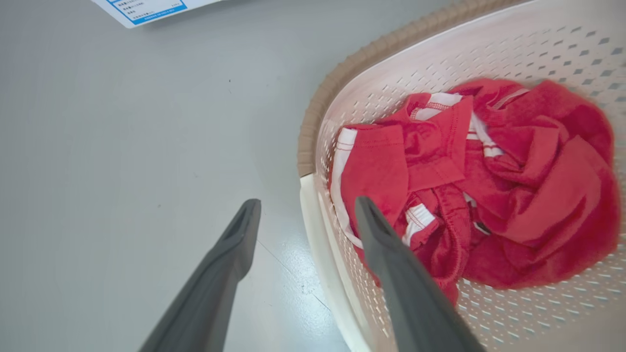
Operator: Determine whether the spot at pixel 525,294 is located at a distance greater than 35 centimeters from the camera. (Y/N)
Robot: N.
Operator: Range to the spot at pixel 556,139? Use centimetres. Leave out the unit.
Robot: 15.8
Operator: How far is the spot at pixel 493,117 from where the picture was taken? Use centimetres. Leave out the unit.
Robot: 17.6
